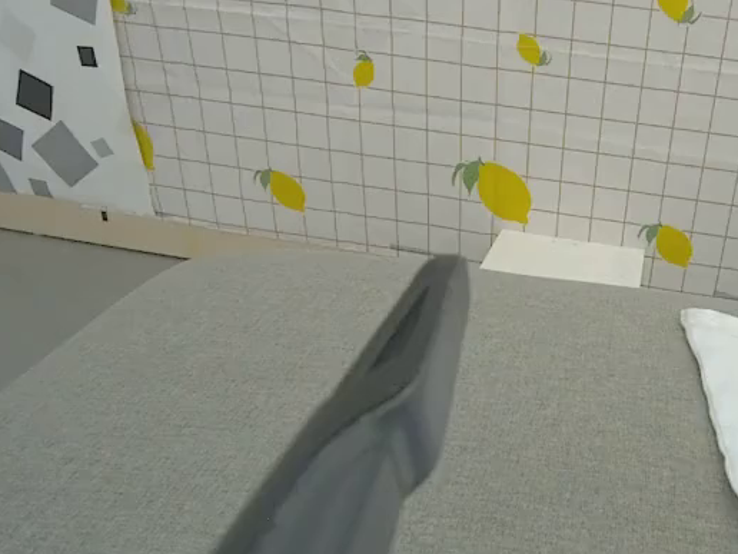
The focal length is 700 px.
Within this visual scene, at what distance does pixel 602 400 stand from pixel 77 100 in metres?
1.067

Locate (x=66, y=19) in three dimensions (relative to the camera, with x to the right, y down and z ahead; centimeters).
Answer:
(-42.9, -37.8, 115.3)

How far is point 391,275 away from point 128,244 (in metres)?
0.894

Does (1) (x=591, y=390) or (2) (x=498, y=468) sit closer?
(2) (x=498, y=468)

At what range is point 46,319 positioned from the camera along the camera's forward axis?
1.191 m

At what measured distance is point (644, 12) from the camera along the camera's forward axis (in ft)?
2.708

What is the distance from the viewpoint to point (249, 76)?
1095 millimetres

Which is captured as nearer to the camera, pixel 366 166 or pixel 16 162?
pixel 366 166

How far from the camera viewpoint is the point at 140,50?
114.0 centimetres

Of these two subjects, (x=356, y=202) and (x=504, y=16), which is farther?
(x=356, y=202)

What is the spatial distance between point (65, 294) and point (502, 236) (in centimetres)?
68.0

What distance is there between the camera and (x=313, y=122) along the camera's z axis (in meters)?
1.092

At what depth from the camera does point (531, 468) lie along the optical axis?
13.93 inches

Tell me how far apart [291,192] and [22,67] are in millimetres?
444

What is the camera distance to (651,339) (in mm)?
435

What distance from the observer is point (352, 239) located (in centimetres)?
116.4

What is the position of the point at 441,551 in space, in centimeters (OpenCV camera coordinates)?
(3.2, 12.1, 32.2)

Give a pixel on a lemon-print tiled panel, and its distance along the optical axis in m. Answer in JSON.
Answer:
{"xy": [552, 66], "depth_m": 0.908}
